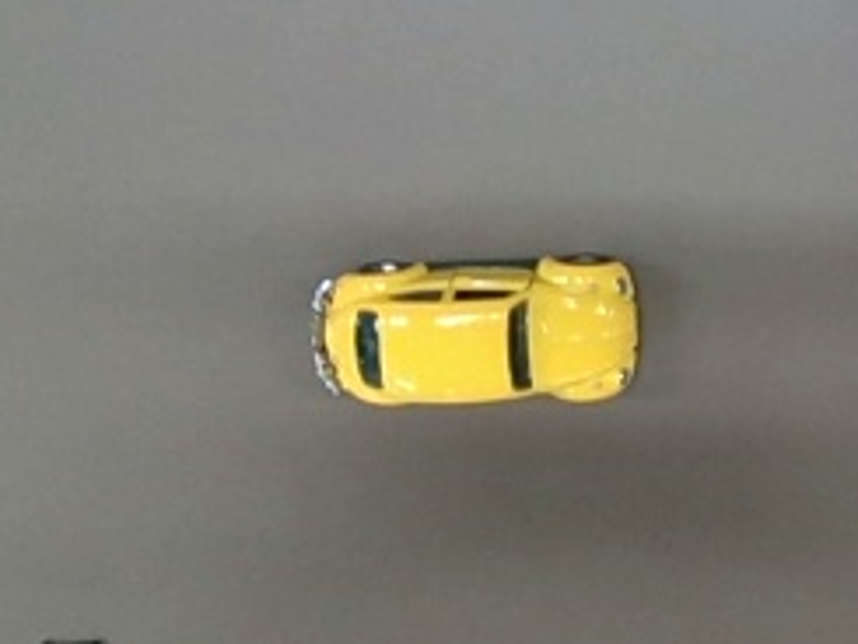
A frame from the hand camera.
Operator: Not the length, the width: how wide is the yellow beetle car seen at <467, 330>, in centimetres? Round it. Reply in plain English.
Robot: The width of the yellow beetle car seen at <467, 330> is 5 centimetres.
